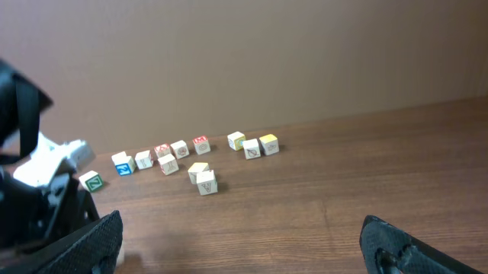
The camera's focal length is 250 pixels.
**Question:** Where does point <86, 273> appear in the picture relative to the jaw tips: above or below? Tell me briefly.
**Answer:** Point <86, 273> appears below the jaw tips in the picture.

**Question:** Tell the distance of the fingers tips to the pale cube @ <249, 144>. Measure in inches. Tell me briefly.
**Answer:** 16.3 inches.

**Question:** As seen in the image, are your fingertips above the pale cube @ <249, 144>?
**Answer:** No.

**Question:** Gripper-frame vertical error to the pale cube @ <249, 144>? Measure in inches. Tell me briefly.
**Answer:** The gripper should go 6.2 inches down.

